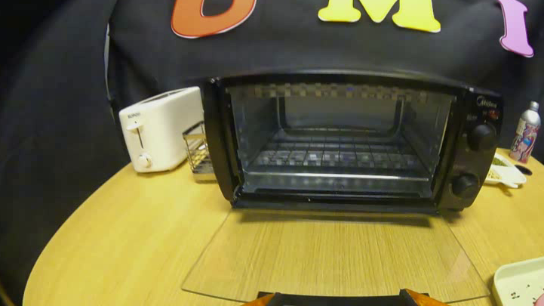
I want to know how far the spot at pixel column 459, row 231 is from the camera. 21.1 centimetres
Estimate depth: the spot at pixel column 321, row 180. 29.4 centimetres
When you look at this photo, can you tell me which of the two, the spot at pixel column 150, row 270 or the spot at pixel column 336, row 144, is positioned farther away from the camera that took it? the spot at pixel column 336, row 144
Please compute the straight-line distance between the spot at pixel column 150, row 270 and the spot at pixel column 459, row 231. 38.4 centimetres
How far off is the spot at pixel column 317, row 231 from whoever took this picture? 25.9 centimetres
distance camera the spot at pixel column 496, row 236 18.5 centimetres
